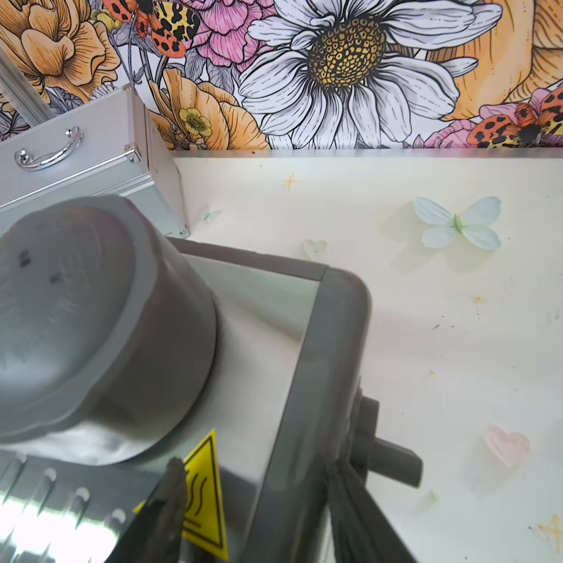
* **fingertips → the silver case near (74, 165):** 43.8 centimetres
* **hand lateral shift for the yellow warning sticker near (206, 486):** Left by 1.6 centimetres
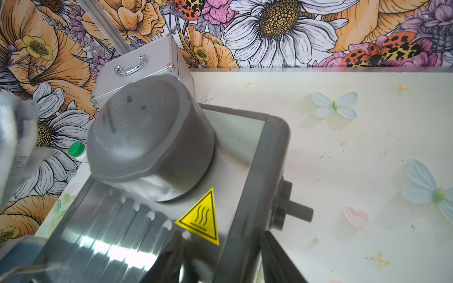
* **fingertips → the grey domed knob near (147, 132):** 7.2 centimetres
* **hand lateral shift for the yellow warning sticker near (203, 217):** Left by 1.3 centimetres
